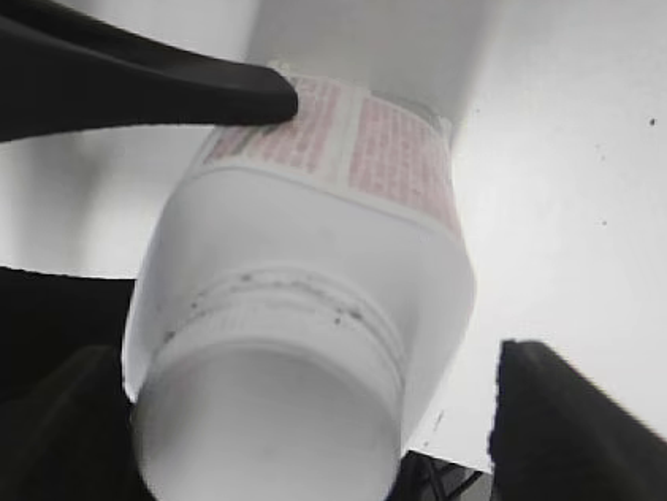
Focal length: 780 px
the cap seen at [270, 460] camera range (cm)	11
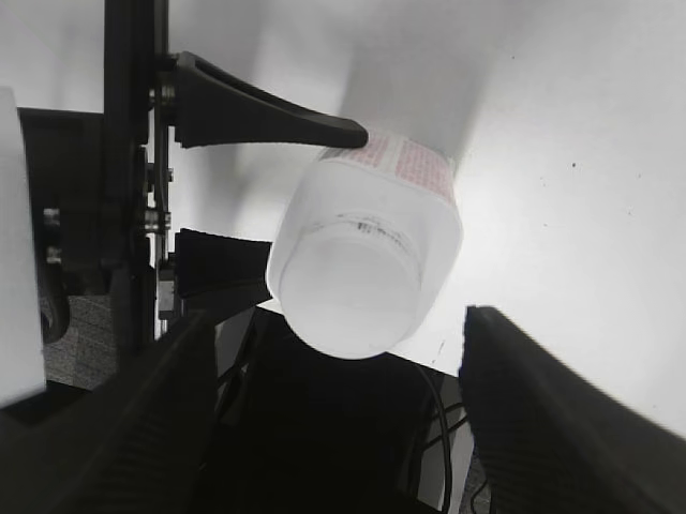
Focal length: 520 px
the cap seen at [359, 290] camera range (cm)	14
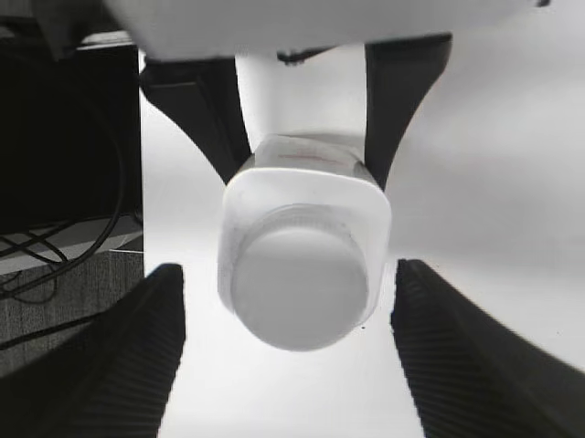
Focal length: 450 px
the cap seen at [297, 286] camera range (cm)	12
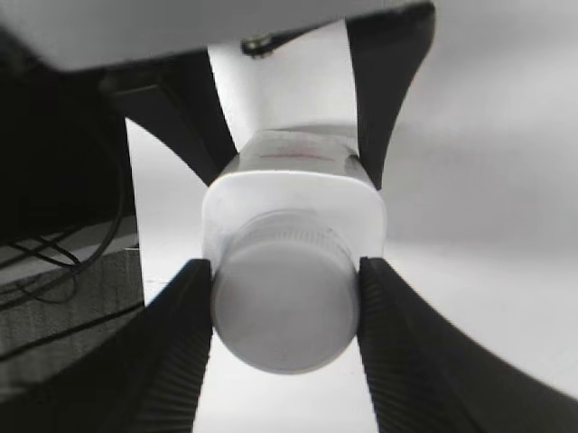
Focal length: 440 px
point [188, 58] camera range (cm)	15
